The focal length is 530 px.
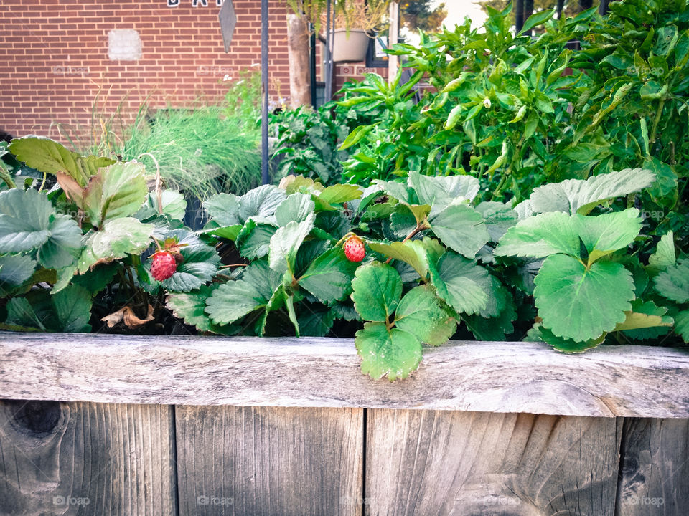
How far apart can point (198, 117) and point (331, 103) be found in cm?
181

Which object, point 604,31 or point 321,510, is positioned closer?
point 321,510

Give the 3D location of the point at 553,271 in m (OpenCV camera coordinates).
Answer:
(0.23, 0.01, 0.59)

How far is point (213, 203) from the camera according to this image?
2.53 ft

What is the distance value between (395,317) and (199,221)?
2725 mm

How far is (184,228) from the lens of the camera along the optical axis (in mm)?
783

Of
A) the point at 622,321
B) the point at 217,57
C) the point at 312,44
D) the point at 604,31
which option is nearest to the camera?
the point at 622,321

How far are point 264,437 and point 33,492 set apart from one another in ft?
0.99

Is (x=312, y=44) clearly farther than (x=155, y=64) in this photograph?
No

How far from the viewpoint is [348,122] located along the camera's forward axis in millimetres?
3027

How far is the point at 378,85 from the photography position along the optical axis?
162cm

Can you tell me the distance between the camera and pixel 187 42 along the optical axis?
23.5 ft

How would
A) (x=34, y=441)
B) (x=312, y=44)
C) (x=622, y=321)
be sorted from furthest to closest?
1. (x=312, y=44)
2. (x=34, y=441)
3. (x=622, y=321)

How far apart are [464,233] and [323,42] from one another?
7434 millimetres

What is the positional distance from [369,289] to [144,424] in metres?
0.32

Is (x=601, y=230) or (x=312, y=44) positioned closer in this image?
(x=601, y=230)

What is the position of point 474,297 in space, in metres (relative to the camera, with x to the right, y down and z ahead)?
(0.14, 0.04, 0.59)

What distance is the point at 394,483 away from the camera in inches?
25.3

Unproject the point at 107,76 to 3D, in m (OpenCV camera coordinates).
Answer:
(-3.24, -2.48, 7.27)

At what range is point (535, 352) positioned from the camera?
60 cm

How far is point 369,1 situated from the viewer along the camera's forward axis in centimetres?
325

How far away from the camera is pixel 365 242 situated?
2.20 feet

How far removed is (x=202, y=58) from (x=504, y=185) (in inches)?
273
